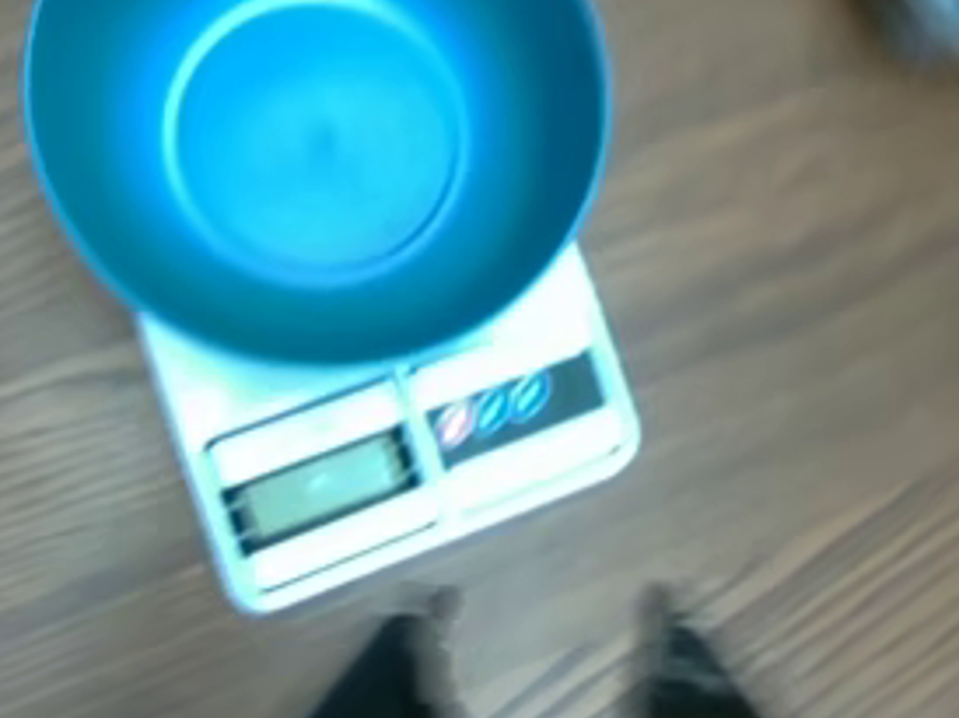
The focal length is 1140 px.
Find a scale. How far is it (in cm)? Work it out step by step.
Position in the image: (358, 464)
Opposite edges: (186, 472), (608, 331)
Span in pixels = √((608 - 186)² + (472 - 331)²) = 445 px
Real span ≈ 15.5 cm
Distance = focal length × real span / span in pixels = 1140 × 15.5 / 445 = 39.7 cm
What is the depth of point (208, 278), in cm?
35.8
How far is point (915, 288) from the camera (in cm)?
47.6
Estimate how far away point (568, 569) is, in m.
0.423
